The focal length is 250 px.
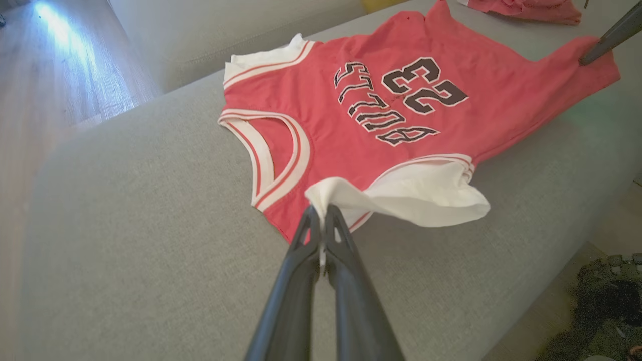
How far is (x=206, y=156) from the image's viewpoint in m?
0.281

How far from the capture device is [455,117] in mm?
278

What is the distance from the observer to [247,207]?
0.789ft

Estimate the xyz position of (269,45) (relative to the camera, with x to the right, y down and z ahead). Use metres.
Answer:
(-0.119, -0.340, 0.562)

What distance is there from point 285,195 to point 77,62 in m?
1.785

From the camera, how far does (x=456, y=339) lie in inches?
7.74

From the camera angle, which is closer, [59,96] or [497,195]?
[497,195]

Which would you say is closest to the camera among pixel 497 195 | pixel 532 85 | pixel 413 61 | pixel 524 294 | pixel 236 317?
pixel 236 317

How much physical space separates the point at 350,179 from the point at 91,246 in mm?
267

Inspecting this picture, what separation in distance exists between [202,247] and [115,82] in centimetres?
135.3

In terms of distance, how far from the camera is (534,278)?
8.74 inches

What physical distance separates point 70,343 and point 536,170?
0.479 m

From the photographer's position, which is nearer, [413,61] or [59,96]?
[413,61]

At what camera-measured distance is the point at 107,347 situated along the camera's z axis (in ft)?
0.614

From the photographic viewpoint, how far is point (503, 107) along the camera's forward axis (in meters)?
0.277

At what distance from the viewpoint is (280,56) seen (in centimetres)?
36.1

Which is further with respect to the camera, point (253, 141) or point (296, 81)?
point (296, 81)

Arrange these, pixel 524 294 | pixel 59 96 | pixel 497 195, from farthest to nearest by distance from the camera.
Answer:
pixel 59 96
pixel 497 195
pixel 524 294

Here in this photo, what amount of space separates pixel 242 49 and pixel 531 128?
1.805ft

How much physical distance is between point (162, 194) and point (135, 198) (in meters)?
0.032

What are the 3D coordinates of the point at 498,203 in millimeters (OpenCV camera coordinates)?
(178, 12, 242)

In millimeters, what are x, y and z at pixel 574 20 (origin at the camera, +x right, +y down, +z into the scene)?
(464, -314, 412)

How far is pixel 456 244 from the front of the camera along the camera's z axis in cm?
22.3
